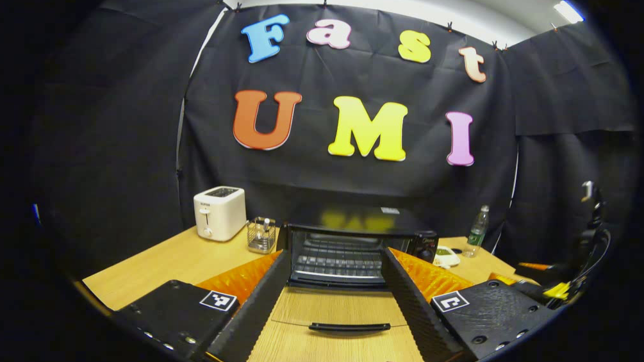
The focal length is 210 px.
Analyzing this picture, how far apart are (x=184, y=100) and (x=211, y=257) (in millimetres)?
784

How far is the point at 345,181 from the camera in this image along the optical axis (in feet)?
2.770

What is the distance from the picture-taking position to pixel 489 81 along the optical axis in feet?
2.323

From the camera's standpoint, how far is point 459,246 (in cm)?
61.5

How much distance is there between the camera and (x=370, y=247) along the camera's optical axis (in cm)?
56.9

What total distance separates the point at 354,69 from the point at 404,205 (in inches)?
28.94

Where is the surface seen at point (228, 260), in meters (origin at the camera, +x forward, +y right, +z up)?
(0.485, -0.261, -0.252)

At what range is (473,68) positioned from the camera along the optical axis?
0.704 m

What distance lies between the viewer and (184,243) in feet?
1.633

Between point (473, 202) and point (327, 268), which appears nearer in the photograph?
point (327, 268)

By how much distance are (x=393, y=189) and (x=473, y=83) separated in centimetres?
79.2

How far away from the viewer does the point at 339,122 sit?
2.685ft

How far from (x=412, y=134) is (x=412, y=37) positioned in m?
0.625

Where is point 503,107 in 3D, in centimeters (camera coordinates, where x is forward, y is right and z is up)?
(73.0, 100.8, 44.5)

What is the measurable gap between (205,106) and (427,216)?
1.170 m

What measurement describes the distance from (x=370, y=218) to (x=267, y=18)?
1.168m

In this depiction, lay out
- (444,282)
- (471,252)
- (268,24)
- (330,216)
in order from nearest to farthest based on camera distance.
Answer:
(444,282), (330,216), (471,252), (268,24)

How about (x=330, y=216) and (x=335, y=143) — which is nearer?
(x=330, y=216)

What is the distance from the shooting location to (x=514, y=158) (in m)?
0.768

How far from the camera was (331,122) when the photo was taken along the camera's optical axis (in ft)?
2.694

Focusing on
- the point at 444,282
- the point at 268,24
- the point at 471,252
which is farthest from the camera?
the point at 268,24

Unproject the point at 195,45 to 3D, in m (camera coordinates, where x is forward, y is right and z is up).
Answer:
(0.626, -0.644, 0.710)

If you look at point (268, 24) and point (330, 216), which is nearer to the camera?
point (330, 216)
